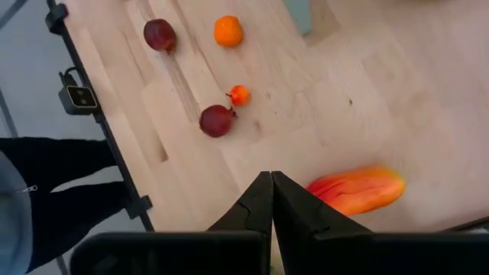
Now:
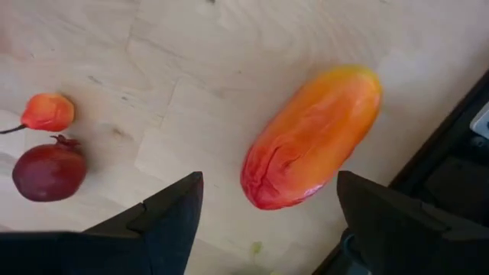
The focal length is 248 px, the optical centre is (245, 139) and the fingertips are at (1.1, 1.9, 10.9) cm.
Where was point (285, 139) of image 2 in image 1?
[347, 182]
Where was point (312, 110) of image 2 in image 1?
[367, 178]
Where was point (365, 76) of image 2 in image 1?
[400, 181]
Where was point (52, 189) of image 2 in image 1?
[214, 131]
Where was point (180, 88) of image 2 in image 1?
[305, 128]
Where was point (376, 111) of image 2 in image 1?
[394, 199]
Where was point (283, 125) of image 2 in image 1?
[349, 176]
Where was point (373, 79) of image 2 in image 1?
[402, 184]
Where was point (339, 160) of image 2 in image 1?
[365, 209]
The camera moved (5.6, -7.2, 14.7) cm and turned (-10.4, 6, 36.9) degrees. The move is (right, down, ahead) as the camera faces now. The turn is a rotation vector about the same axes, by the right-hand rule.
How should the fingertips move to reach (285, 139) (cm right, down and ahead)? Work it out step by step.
Same point in image 1: (347, 182)
Lens distortion: small
Corrected for the turn = (347, 182) rotated by (10.4, -6, -36.9) degrees = (311, 79)
Shift in y = 79 - 139 = -60 px
Pixels from centre = 79 - 139 = -60 px
Depth = (focal length × move down - pixels from centre × move ahead) / shift = (248 × (-7.2) - (-60) × 14.7) / (-60) = (-1785.6 - (-882)) / (-60) = -903.6 / (-60) = 15.1 cm
Right of the camera = (x - centre x) × depth / focal length = (285 - 245) × 15.1 / 248 = 2.4 cm
Down from the camera = (y - centre y) × depth / focal length = (139 - 139) × 15.1 / 248 = 0.0 cm
Offset = (right, down, depth) - fingertips = (2.4, 0.0, 15.1) - (1.1, 1.9, 10.9) = (1.3, -1.9, 4.2) cm
Is that point where the fingertips would close? no
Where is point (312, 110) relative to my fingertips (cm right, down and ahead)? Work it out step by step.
Same point in image 1: (367, 178)
Lens distortion: small
Corrected for the turn = (367, 178) rotated by (10.4, -6, -36.9) degrees = (324, 64)
Shift in y = 64 - 110 = -46 px
Pixels from centre = 64 - 139 = -75 px
Depth = (focal length × move down - pixels from centre × move ahead) / shift = (248 × (-7.2) - (-75) × 14.7) / (-46) = (-1785.6 - (-1102.5)) / (-46) = -683.1 / (-46) = 14.8 cm
Right of the camera = (x - centre x) × depth / focal length = (312 - 245) × 14.8 / 248 = 4.0 cm
Down from the camera = (y - centre y) × depth / focal length = (110 - 139) × 14.8 / 248 = -1.7 cm
Offset = (right, down, depth) - fingertips = (4.0, -1.7, 14.8) - (1.1, 1.9, 10.9) = (2.9, -3.6, 3.9) cm
Is that point where the fingertips would close? no
